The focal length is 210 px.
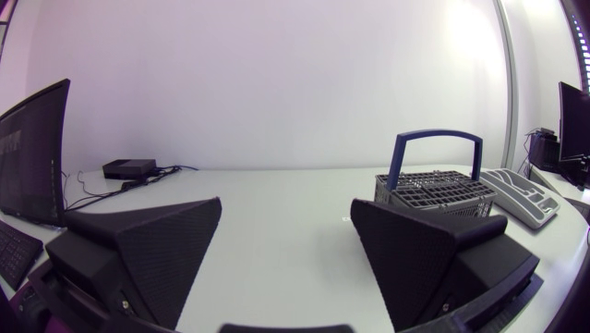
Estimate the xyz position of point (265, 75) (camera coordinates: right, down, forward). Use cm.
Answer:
(-10.7, -33.2, 70.9)

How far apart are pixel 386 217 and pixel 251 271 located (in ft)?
0.932

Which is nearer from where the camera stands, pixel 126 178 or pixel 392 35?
pixel 126 178

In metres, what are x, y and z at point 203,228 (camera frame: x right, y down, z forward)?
(-0.041, 0.028, 0.085)

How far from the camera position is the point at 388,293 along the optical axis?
0.068 metres

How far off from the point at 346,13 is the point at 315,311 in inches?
35.63

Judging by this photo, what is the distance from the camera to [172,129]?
0.739 m

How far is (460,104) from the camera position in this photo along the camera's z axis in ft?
2.576

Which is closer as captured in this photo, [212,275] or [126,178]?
[212,275]

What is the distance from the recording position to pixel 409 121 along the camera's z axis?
31.29 inches

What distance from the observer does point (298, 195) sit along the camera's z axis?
58.3cm

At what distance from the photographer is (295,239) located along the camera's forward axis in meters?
0.386

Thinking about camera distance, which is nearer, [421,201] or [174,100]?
[421,201]

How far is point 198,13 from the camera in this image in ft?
1.986

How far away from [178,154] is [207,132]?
16.5 centimetres

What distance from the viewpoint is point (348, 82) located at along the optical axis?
0.734 m

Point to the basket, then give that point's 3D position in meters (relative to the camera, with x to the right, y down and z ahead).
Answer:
(438, 189), at (0.246, 0.043, 0.298)

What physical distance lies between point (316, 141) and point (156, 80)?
2.334 feet
